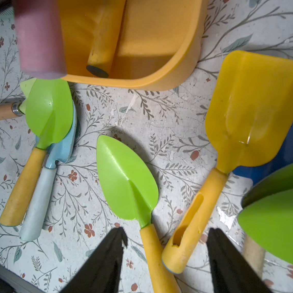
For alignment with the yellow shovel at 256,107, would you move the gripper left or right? right
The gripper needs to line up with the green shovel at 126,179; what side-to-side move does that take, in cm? left by 5.1 cm
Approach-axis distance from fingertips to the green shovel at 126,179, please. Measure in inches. about 4.2 in
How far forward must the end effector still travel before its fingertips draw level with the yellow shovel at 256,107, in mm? about 86 mm
